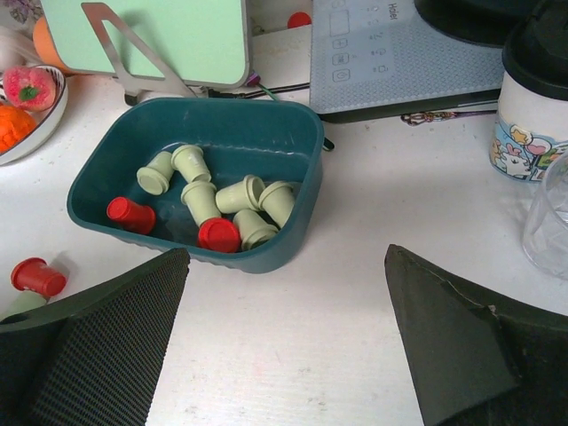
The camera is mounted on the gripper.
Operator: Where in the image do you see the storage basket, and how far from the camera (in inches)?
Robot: (x=240, y=138), 15 in
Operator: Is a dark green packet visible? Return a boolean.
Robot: False
